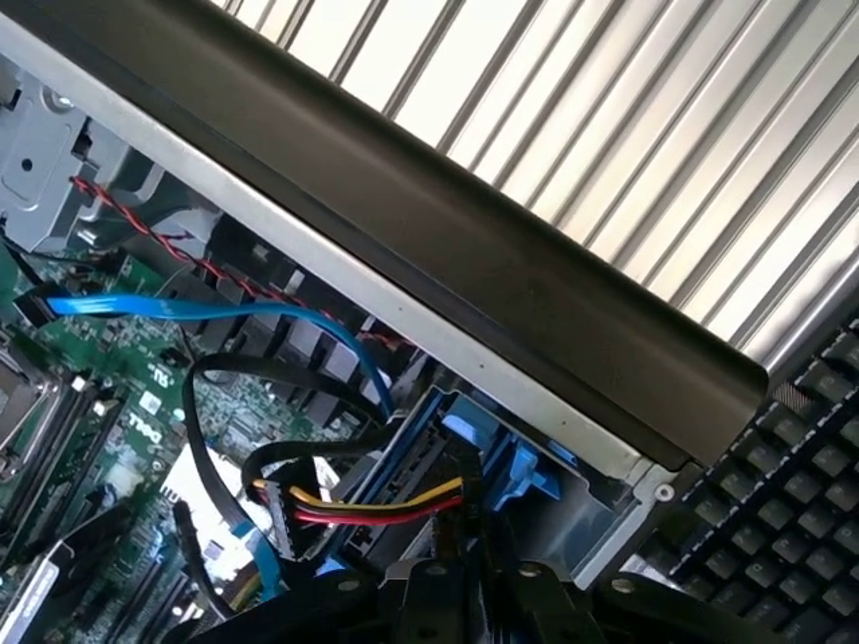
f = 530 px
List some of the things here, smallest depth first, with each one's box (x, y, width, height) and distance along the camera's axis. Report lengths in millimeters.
blue plastic latch: [443, 396, 56, 62]; 162 mm
blue plastic latch: [491, 441, 70, 70]; 180 mm
blue plastic latch: [315, 557, 33, 20]; 183 mm
black cable: [183, 353, 200, 177]; 200 mm
black cable: [173, 500, 63, 121]; 265 mm
black keyboard: [640, 321, 219, 323]; 275 mm
ridged silver metal panel: [215, 0, 644, 366]; 288 mm
black cable: [0, 231, 44, 56]; 317 mm
green motherboard: [0, 251, 350, 392]; 350 mm

